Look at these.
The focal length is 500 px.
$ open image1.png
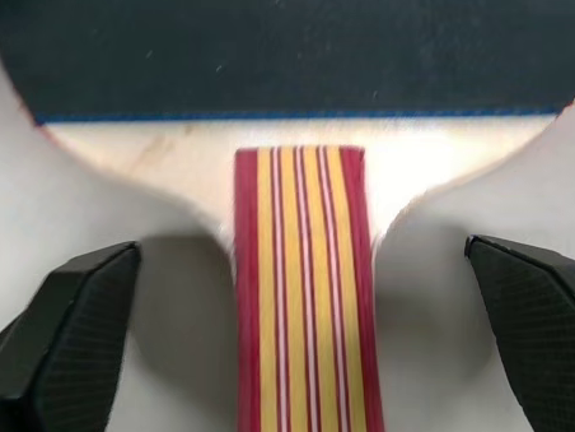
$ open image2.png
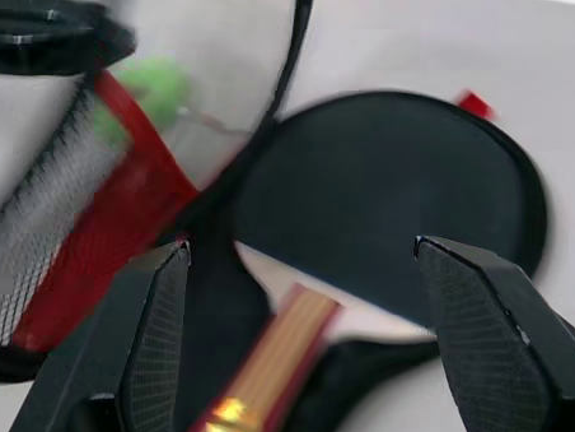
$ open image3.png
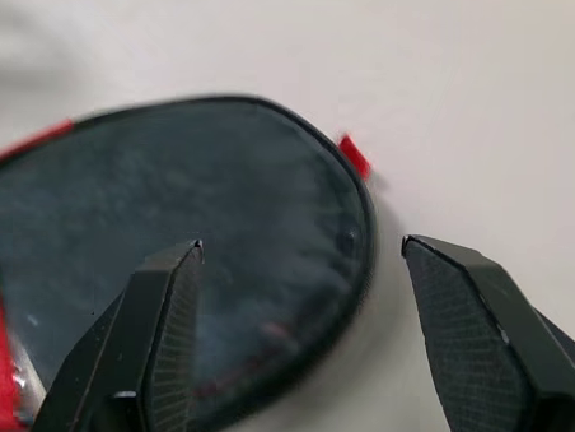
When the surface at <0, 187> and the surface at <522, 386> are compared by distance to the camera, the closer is the surface at <522, 386>.
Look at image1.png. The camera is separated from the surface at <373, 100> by 11.4cm.
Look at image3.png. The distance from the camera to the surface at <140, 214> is 21.7cm.
